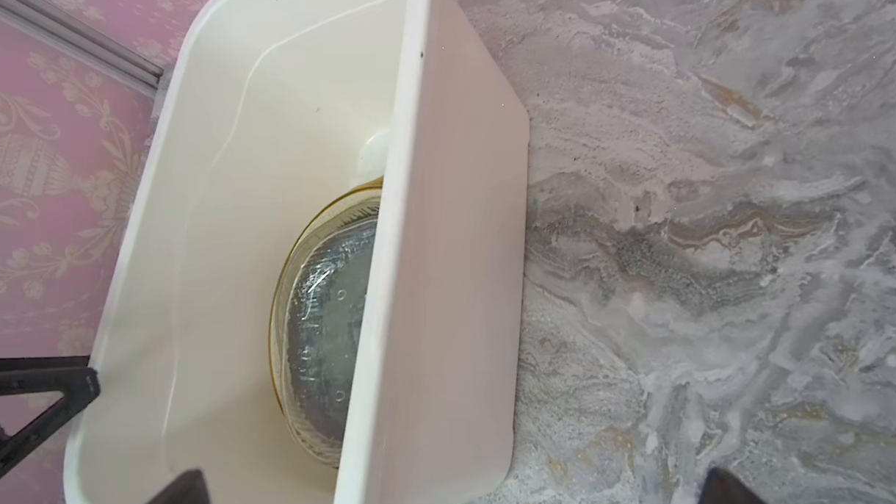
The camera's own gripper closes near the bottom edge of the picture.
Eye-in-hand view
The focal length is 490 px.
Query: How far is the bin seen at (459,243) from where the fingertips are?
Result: 18.5 centimeters
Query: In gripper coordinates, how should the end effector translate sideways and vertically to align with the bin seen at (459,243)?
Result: 0.5 centimeters right, 4.7 centimeters down
